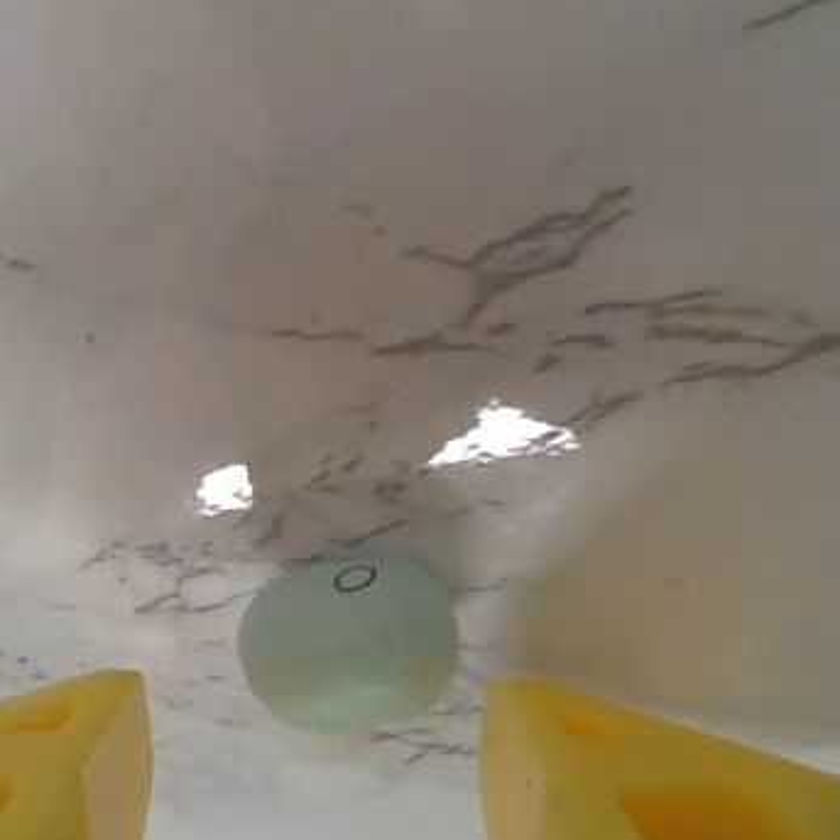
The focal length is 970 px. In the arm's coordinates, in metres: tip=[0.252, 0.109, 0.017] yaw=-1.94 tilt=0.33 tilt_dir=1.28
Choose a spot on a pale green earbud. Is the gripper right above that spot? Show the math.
Pale green earbud: at (348, 645)
Going straight down, the gripper lands at: (321, 702)
Gap right in the picture: about 0.003 m
Gap up in the picture: about 0.006 m
Picture right, in the arm's axes = (cos(yaw), sin(yaw)) = (cos(-1.94), sin(-1.94)) = (-0.361, -0.933)
Picture up, in the arm's axes = (-sin(yaw), cos(yaw)) = (0.933, -0.361)
Move = gap right * picture right + gap up * picture up = 0.003 * (-0.361, -0.933) + 0.006 * (0.933, -0.361) = (0.005, -0.005) m
Target = tip + move = (0.252, 0.109) + (0.005, -0.005) = (0.257, 0.104) m
Length of the move = sqrt(0.005^2 + (-0.005)^2) = 0.007 m
Lined up (within 0.02 m)? 0.007 < 0.02, so yes
